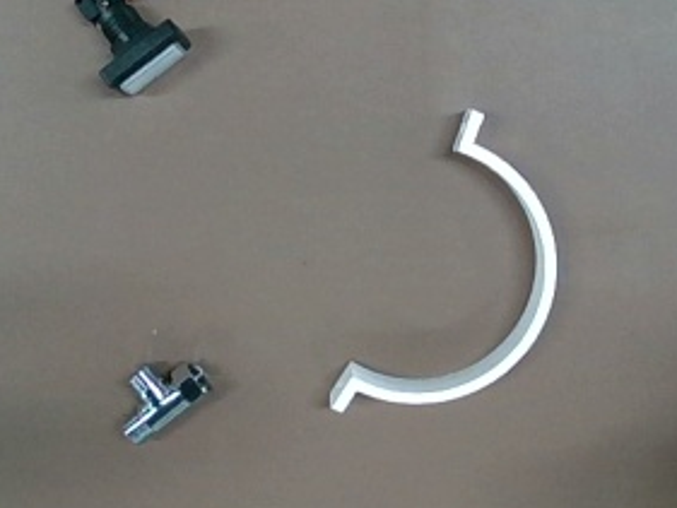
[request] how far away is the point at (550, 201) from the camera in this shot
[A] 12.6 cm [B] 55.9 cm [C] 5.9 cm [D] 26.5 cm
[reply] [B] 55.9 cm
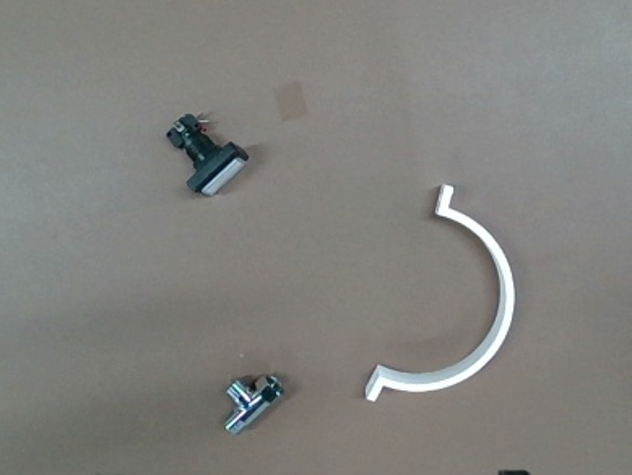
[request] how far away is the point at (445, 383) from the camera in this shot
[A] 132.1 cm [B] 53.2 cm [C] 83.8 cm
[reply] [B] 53.2 cm
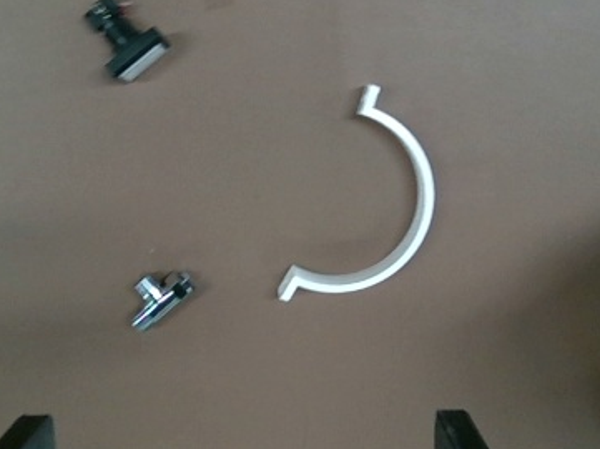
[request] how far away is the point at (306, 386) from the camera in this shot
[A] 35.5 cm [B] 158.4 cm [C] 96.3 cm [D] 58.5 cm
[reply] [D] 58.5 cm
